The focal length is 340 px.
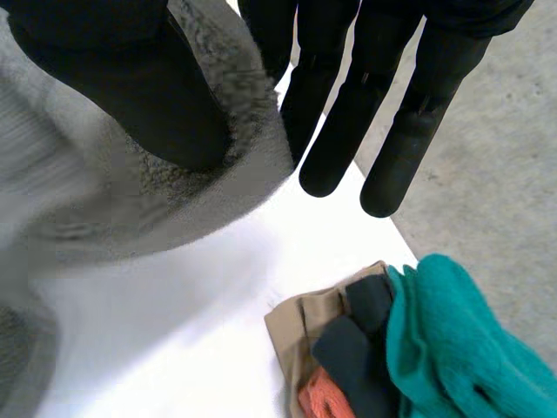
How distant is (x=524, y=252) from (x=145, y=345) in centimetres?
59.1

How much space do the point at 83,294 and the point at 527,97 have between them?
609 millimetres

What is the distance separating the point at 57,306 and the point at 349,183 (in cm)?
48.3

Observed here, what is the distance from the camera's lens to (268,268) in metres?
0.377

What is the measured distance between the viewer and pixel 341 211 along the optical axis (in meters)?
0.543

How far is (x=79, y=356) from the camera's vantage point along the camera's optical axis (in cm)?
22.6

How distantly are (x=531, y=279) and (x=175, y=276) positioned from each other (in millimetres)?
581

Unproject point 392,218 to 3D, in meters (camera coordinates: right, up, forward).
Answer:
(0.226, -0.023, 0.666)

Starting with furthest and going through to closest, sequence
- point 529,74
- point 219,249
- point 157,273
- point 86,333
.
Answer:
1. point 529,74
2. point 219,249
3. point 157,273
4. point 86,333

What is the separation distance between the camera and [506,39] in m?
0.492

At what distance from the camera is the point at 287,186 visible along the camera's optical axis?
0.471m

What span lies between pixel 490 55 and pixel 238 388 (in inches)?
22.12

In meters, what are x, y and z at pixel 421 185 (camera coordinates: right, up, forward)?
(0.264, 0.038, 0.618)

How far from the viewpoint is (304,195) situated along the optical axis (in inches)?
19.30

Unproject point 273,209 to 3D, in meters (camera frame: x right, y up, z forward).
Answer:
(-0.002, -0.004, 0.428)

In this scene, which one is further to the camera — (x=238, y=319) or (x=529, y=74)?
(x=529, y=74)

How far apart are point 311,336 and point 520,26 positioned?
0.513 m

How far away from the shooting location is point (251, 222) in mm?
390

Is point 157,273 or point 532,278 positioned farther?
point 532,278

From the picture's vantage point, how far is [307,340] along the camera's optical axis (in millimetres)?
322

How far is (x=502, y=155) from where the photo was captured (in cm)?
53.6

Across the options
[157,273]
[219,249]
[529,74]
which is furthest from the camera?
[529,74]

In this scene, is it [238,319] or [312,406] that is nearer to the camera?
[312,406]
